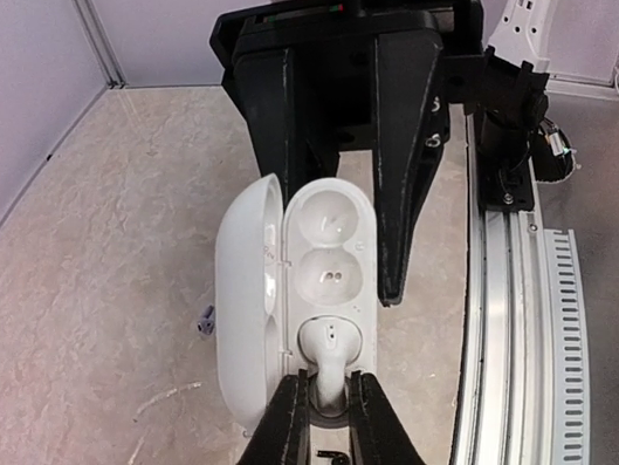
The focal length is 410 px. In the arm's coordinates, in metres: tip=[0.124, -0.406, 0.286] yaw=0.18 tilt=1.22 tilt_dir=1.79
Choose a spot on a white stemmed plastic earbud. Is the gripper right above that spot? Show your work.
White stemmed plastic earbud: at (330, 341)
Going straight down, the gripper lands at: (328, 389)
Error right in the image: about 0.003 m
Error up in the image: about 0.009 m
Image right, in the arm's axes = (cos(yaw), sin(yaw)) = (cos(0.18), sin(0.18)) = (0.984, 0.179)
Image up, in the arm's axes = (-sin(yaw), cos(yaw)) = (-0.179, 0.984)
Move = error right * image right + error up * image up = 0.003 * (0.984, 0.179) + 0.009 * (-0.179, 0.984) = (0.001, 0.009) m
New position = tip + move = (0.124, -0.406) + (0.001, 0.009) = (0.125, -0.397) m
Distance to move = sqrt(0.001^2 + 0.009^2) = 0.009 m
Lined up (within 0.02 m)? 0.009 < 0.02, so yes
